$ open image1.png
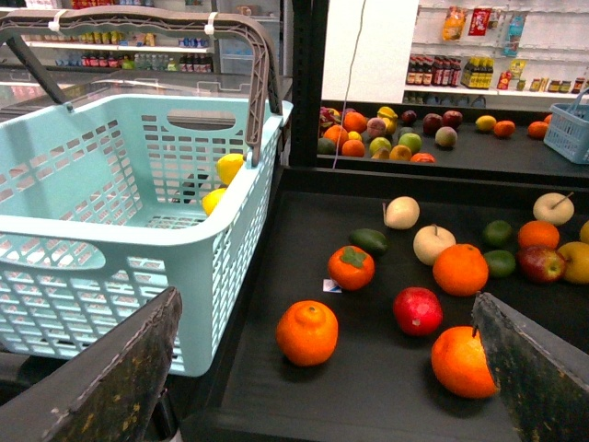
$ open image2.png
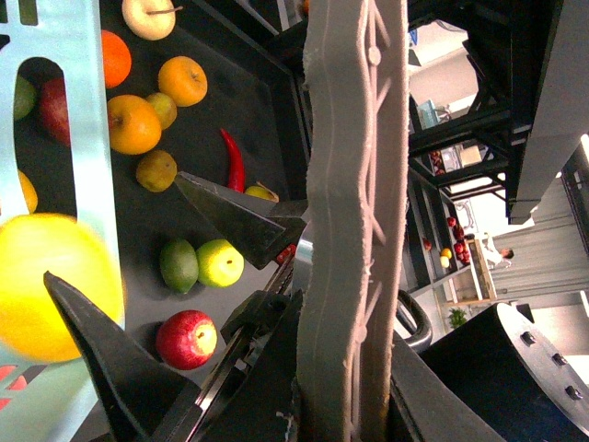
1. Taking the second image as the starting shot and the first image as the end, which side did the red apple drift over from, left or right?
left
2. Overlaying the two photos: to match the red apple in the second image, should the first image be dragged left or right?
left
